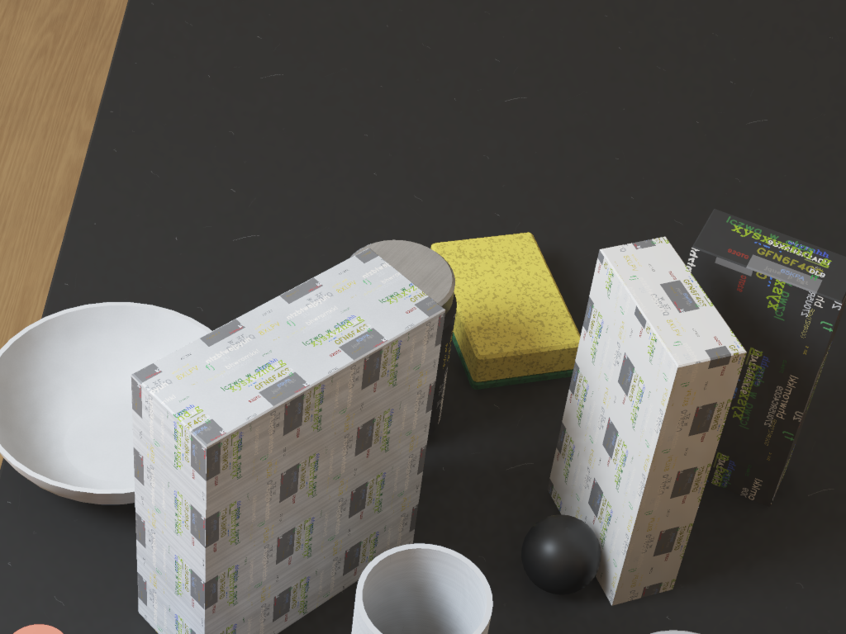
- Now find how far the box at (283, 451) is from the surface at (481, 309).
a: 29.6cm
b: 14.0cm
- a
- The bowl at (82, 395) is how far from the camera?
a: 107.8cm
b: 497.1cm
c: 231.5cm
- a
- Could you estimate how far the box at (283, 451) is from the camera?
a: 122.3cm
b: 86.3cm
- b
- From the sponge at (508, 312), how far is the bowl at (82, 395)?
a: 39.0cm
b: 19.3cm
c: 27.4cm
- c
